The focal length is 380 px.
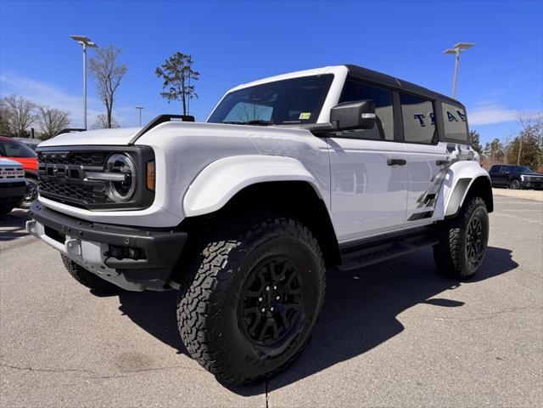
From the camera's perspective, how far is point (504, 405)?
6.84 feet

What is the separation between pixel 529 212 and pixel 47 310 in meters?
13.0

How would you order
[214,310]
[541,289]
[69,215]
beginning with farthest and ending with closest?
[541,289] → [69,215] → [214,310]

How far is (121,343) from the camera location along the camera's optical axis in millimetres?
2621

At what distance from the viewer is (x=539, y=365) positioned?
8.21ft

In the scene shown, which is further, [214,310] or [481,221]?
[481,221]

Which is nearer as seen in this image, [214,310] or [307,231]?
[214,310]

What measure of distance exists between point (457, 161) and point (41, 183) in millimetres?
4040

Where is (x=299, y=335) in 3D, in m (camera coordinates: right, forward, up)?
(0.17, 2.37, -0.82)

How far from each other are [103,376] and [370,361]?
166 centimetres

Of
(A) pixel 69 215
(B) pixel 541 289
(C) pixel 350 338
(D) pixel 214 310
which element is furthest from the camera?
(B) pixel 541 289

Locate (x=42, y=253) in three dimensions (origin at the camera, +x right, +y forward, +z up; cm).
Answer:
(-298, 494, -65)

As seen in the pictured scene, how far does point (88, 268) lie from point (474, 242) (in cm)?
405

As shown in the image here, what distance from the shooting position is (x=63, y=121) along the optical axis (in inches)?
2338

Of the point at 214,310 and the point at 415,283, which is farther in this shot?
the point at 415,283

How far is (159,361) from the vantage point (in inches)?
95.2

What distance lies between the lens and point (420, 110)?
388 cm

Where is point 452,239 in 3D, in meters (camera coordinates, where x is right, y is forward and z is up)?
(1.93, 4.04, -0.37)

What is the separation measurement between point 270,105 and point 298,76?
0.33 metres

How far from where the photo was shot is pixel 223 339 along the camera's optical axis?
202 centimetres

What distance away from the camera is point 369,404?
6.78ft

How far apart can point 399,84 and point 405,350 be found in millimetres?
2343

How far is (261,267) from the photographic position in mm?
2207
